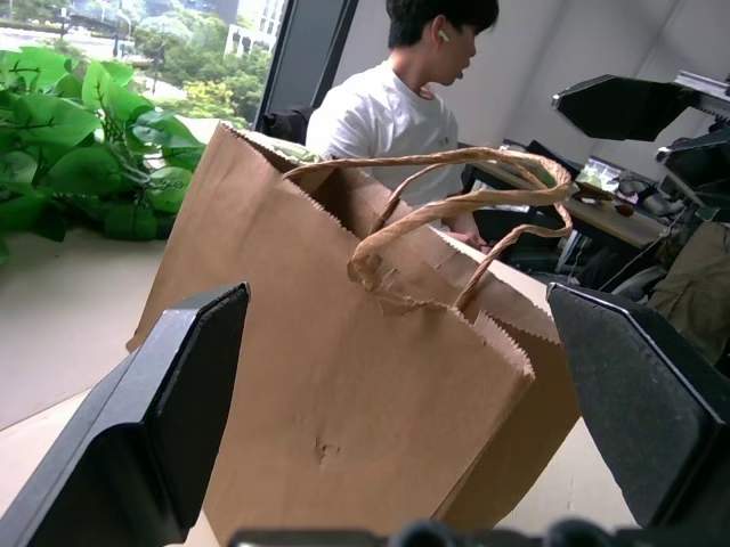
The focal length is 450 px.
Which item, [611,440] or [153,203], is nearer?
[611,440]

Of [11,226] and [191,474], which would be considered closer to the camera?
[191,474]

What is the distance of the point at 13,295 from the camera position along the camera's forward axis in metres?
0.292

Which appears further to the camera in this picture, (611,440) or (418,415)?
(418,415)

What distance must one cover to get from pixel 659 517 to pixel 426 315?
0.081 m

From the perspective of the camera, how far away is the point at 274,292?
18.7 centimetres

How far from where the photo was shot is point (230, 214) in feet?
0.701

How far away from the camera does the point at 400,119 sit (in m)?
0.931

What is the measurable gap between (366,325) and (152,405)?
98mm

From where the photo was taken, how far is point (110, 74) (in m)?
0.389

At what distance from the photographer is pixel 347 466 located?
152 mm

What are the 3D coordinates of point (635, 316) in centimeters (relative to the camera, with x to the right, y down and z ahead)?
(4.6, 0.6, 7.8)

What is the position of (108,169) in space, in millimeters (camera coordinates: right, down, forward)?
(-216, -94, 374)

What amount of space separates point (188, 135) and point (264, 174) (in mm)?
284

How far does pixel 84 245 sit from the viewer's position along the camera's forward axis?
370 mm

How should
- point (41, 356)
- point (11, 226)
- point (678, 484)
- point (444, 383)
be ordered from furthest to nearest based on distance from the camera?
point (11, 226) → point (41, 356) → point (444, 383) → point (678, 484)

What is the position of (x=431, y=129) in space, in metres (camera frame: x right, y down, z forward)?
(0.136, -0.323, 0.961)

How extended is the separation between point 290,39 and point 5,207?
2.820ft

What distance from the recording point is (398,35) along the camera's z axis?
3.019 feet

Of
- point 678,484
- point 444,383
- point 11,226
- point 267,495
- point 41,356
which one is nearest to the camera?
point 678,484

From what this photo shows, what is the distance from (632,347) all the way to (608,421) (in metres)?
0.016

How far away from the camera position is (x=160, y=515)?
0.216ft

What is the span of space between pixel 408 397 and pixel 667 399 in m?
0.082
